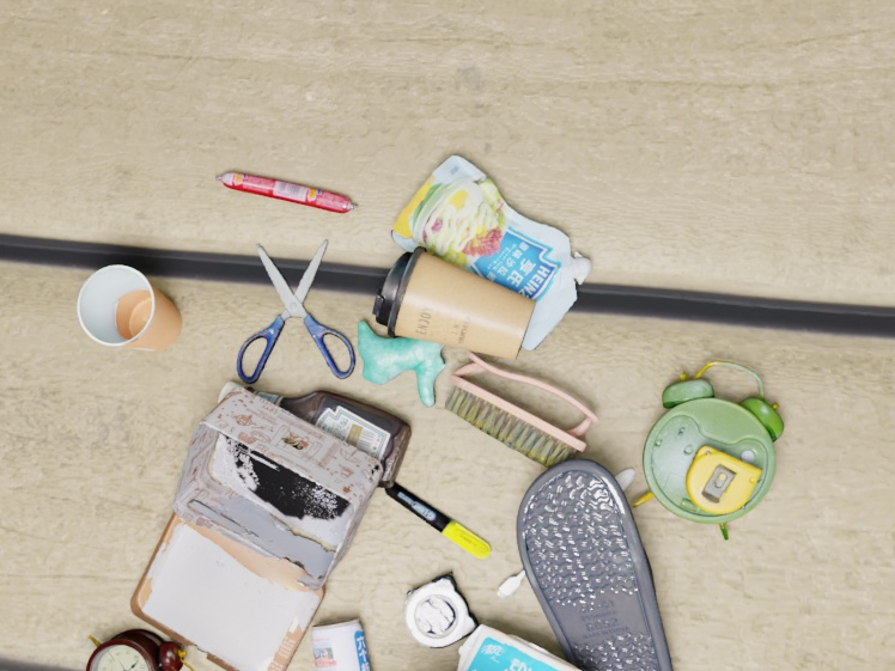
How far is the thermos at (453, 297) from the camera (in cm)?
105.6
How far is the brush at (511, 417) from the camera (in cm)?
106.5
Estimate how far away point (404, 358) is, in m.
1.088
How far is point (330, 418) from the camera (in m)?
1.087
